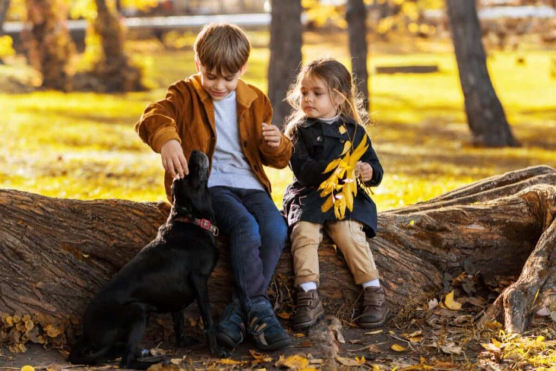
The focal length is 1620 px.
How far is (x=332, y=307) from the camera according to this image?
10273 mm

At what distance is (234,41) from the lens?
366 inches

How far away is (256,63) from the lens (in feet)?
202

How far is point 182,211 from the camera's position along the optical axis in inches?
353

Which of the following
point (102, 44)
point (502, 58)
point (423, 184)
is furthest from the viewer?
point (502, 58)

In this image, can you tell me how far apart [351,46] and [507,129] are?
440 centimetres

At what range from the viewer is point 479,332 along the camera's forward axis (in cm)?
984

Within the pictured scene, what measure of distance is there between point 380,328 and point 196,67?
2.00m

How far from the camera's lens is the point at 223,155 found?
10.0 m

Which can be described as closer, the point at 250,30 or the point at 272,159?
the point at 272,159

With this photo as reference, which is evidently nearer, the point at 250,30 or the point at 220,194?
the point at 220,194

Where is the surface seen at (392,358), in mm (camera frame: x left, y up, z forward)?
(-648, -983, 9164)

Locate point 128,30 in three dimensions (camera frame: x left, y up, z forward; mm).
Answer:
(6759, 7017, 73000)

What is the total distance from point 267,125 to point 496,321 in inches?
74.2

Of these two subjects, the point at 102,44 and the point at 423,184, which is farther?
the point at 102,44

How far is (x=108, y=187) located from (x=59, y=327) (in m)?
10.7

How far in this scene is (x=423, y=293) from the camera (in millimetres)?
10656

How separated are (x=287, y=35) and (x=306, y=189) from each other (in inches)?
665

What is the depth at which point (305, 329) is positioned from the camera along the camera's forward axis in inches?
387

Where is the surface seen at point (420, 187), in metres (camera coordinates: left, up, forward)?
(-1.73, -0.02, 19.61)

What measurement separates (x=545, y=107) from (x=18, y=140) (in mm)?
18942

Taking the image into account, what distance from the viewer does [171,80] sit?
55875mm

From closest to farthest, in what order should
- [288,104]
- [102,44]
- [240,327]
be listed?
[240,327]
[288,104]
[102,44]
